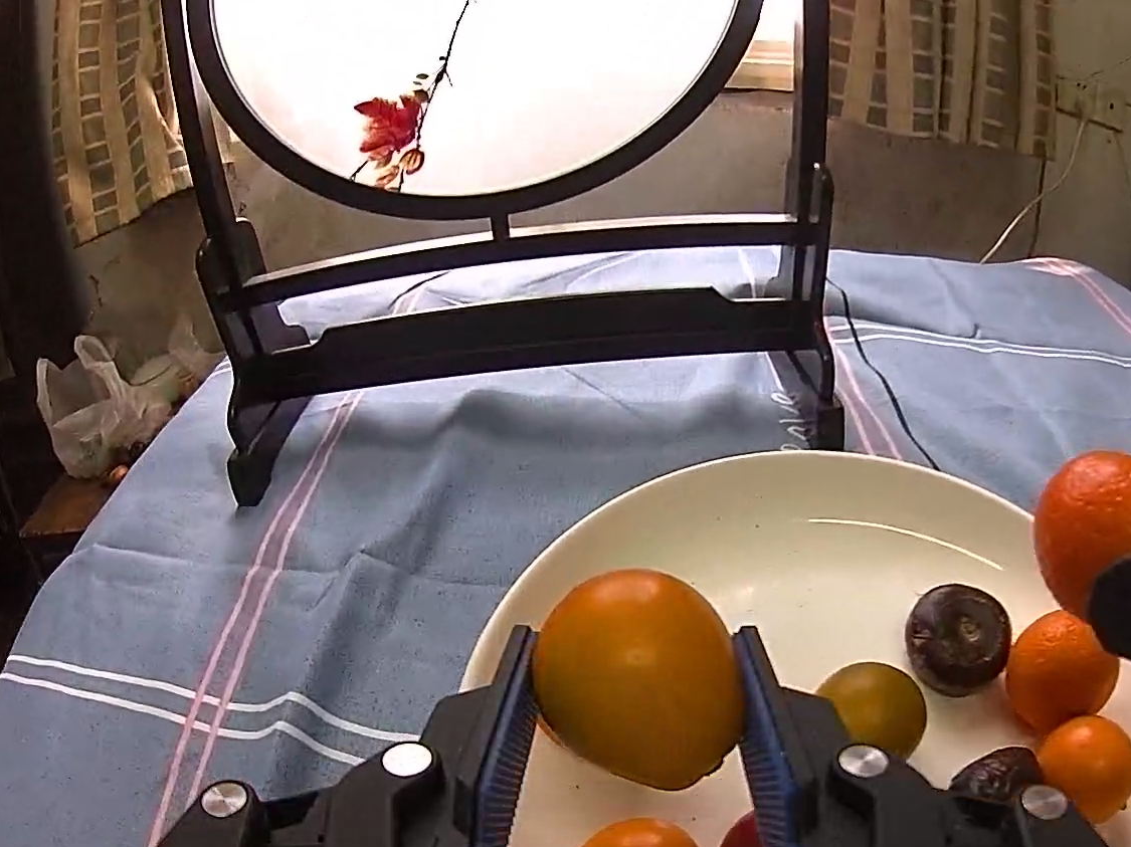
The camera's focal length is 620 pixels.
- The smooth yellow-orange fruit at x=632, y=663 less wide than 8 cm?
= Yes.
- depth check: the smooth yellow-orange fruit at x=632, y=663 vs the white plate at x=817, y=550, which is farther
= white plate
